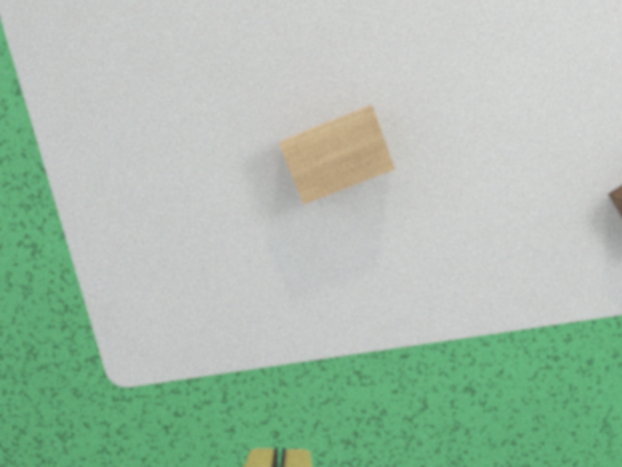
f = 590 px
The block located at (337, 154) is how far from the camera? -> roughly 346 mm
The spot at (180, 143) is how far from the camera? -> roughly 376 mm
The spot at (531, 154) is how far from the camera? -> roughly 370 mm
The spot at (220, 74) is how far from the camera? -> roughly 365 mm
The spot at (177, 121) is how far from the camera? -> roughly 373 mm
The spot at (257, 158) is how far from the camera? -> roughly 377 mm
